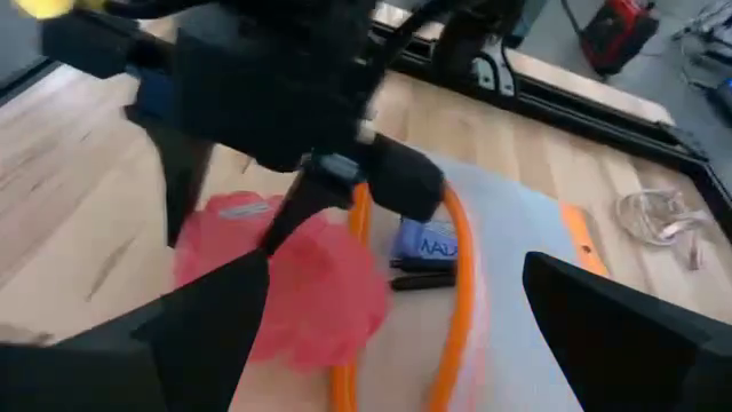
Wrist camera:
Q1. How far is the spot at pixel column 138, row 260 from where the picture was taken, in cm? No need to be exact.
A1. 23 centimetres

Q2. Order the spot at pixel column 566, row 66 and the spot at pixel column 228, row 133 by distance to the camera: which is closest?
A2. the spot at pixel column 228, row 133

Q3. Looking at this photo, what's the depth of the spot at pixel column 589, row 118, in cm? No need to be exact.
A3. 49 centimetres

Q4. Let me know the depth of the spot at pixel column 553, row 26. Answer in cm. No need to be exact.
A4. 297 centimetres

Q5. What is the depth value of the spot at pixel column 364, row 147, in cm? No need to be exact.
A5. 18 centimetres

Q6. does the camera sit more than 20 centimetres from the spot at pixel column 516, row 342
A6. yes

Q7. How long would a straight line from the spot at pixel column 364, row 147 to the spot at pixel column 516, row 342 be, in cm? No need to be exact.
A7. 20 centimetres

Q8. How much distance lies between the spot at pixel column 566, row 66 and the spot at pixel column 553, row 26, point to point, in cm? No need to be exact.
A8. 66 centimetres

